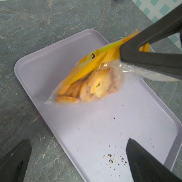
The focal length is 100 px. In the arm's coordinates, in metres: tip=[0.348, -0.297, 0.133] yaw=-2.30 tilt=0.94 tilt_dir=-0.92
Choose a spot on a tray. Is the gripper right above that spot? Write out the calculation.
Tray: pixel (88, 126)
Going straight down, the gripper lands at: (63, 142)
Gap right in the picture ~ 0.053 m
Gap up in the picture ~ 0.028 m
Picture right, in the arm's axes = (cos(yaw), sin(yaw)) = (cos(-2.30), sin(-2.30)) = (-0.666, -0.746)
Picture up, in the arm's axes = (-sin(yaw), cos(yaw)) = (0.746, -0.666)
Move = gap right * picture right + gap up * picture up = 0.053 * (-0.666, -0.746) + 0.028 * (0.746, -0.666) = (-0.014, -0.058) m
Goal = tip + move = (0.348, -0.297) + (-0.014, -0.058) = (0.334, -0.355) m
Distance to move = sqrt((-0.014)**2 + (-0.058)**2) = 0.060 m
Lined up (within 0.02 m)? 0.060 >= 0.02, so no
